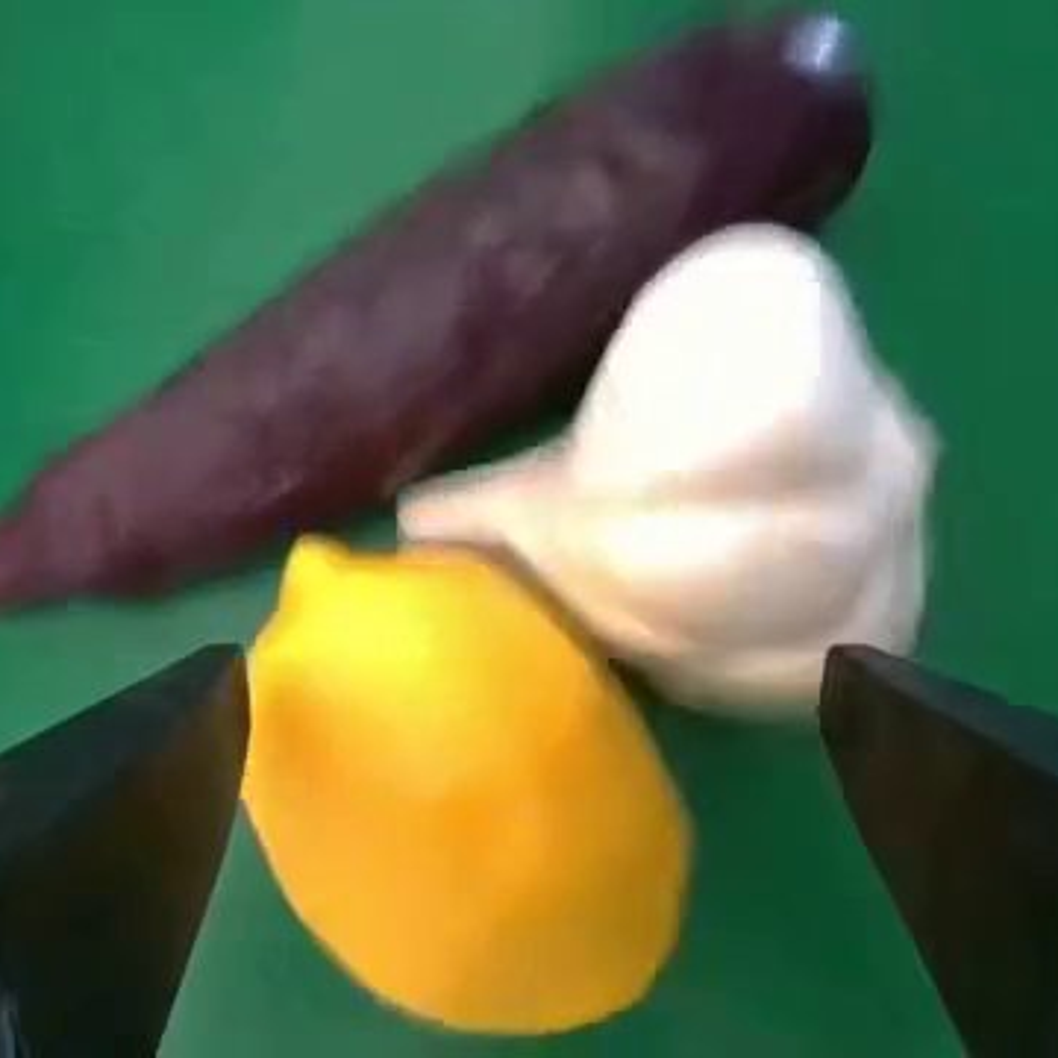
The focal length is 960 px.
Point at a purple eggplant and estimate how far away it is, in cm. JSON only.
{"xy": [439, 327], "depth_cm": 13.7}
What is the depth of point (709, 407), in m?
0.107
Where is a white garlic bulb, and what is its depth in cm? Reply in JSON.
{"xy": [715, 515], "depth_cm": 11.0}
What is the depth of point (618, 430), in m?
0.115
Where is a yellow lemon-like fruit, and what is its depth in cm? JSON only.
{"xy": [459, 794], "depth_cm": 10.7}
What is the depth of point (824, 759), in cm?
14.8
